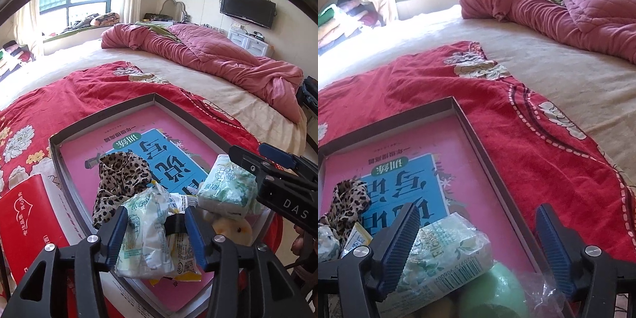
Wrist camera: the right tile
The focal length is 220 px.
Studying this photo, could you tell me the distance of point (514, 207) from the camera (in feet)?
0.543

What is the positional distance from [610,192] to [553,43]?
498mm

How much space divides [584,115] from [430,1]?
2846 millimetres

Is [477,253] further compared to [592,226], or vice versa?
[592,226]

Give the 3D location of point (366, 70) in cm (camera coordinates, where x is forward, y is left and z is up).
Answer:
(62.5, 36.6, 28.8)

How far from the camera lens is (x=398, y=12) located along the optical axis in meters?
2.220

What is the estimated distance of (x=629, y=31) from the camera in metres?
0.354

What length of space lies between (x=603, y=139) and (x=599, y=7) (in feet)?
1.469

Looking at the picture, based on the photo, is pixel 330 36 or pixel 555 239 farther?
pixel 330 36

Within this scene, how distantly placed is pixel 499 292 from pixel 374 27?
8.370 feet

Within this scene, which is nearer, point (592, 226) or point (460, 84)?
point (592, 226)

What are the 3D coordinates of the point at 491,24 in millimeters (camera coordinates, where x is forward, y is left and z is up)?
(772, -56, 534)

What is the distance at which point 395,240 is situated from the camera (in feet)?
0.282

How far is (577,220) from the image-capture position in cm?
17.1

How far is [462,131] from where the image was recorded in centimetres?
28.3

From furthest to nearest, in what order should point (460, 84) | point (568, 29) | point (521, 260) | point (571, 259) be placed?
point (568, 29) → point (460, 84) → point (521, 260) → point (571, 259)

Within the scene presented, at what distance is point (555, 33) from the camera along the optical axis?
0.522 m

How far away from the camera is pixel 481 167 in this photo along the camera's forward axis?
0.776 ft

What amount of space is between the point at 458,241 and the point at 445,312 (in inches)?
1.90

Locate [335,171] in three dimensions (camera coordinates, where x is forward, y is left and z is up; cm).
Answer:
(26.8, 19.8, -2.0)

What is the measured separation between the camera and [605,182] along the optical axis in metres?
0.185

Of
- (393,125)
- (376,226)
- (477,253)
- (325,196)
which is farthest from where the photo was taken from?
(393,125)

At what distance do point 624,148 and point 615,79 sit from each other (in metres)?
0.193
